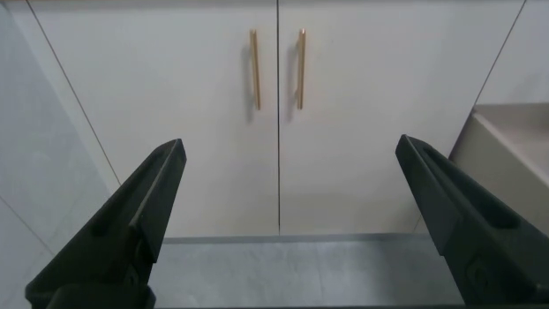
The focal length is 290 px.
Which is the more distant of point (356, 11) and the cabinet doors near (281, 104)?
the cabinet doors near (281, 104)
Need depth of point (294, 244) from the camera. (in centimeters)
about 89.3 centimeters
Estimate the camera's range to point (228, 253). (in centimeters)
about 87.5 centimeters
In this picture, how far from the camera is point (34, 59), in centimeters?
about 47.0 centimeters
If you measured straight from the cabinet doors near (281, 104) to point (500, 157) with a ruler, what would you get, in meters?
about 0.399 meters
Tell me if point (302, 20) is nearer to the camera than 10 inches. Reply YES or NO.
NO
